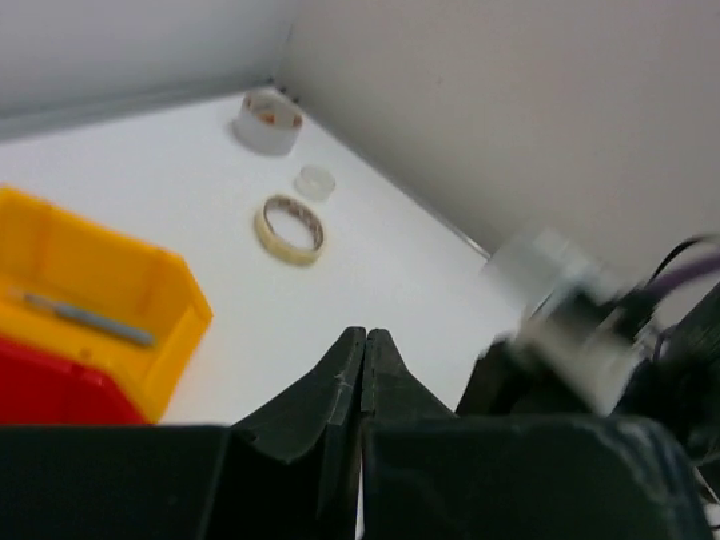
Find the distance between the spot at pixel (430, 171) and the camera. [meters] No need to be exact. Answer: 0.87
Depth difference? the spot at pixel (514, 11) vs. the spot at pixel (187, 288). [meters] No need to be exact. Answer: 0.29
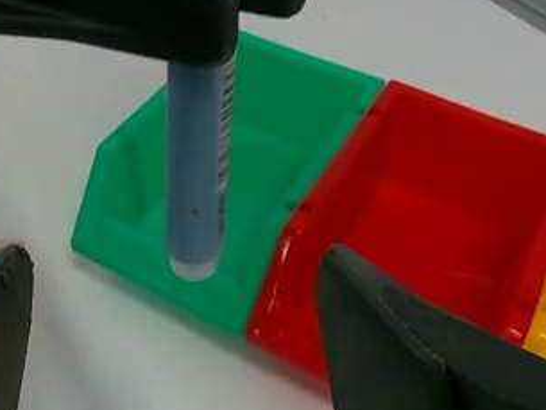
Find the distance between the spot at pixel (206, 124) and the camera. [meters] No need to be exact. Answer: 0.11
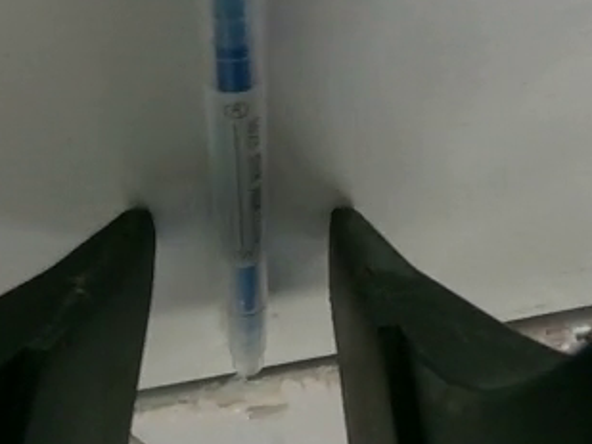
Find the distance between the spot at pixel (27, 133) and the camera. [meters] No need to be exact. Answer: 0.13
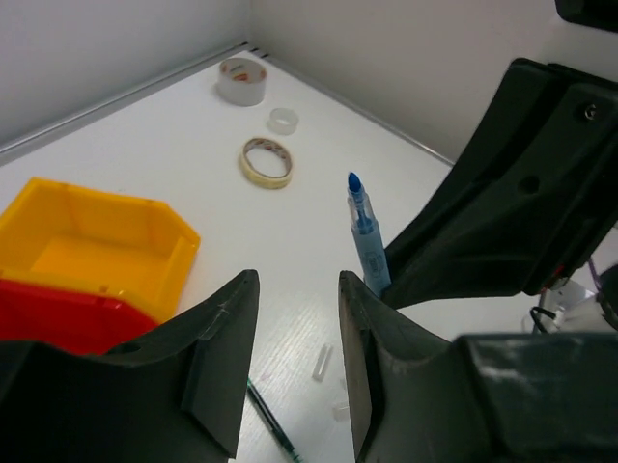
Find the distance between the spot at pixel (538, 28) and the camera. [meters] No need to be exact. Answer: 0.58
